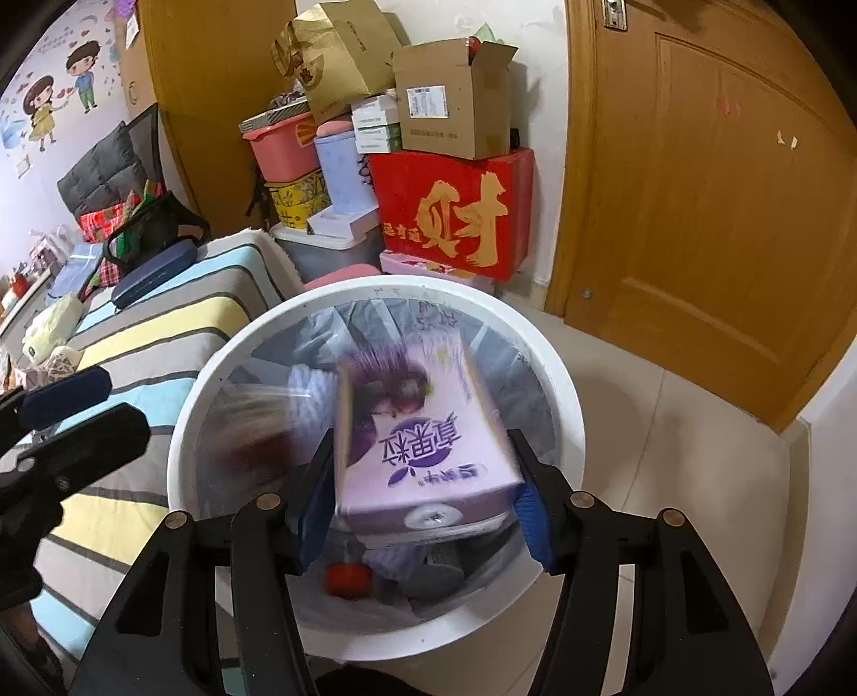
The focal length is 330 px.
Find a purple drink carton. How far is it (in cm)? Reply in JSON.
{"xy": [427, 467], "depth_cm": 9.3}
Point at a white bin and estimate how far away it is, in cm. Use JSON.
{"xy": [513, 585], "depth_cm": 9.6}
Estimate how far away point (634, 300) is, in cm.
68.1
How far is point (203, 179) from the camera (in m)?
0.75
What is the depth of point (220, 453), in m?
0.18
